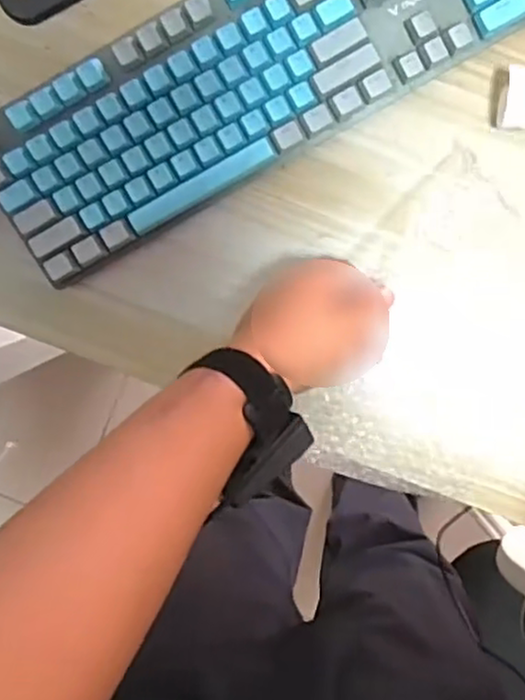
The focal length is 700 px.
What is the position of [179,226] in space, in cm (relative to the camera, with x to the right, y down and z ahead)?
(-6.2, -9.3, 52.5)

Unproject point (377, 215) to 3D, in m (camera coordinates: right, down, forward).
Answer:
(0.085, -0.100, 0.504)

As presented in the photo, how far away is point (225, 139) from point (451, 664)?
0.460 m

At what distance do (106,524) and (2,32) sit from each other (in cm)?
37.3

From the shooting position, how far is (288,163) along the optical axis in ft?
1.658

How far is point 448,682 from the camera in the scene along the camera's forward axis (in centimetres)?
56.0

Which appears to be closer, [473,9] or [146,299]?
[473,9]

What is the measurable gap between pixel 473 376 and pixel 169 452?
0.820ft

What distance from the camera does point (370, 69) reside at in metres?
0.460

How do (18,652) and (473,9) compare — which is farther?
(473,9)

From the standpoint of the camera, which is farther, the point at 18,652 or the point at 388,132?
the point at 388,132

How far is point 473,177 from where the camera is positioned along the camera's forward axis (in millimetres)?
478

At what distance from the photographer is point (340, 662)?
538 millimetres

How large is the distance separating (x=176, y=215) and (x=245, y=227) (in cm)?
5.3

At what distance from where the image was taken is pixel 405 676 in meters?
0.549

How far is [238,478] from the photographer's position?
17.07 inches

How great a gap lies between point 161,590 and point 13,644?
0.082 meters

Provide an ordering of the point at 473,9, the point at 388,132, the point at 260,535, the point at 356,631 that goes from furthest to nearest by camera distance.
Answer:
the point at 260,535 > the point at 356,631 > the point at 388,132 > the point at 473,9

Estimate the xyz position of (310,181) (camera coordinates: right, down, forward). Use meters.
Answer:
(0.036, -0.125, 0.506)

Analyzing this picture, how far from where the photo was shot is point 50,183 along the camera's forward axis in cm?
49.6

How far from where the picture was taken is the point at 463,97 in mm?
483

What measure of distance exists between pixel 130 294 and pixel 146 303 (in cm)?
1.4

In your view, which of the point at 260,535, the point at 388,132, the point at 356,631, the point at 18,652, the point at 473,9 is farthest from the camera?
the point at 260,535
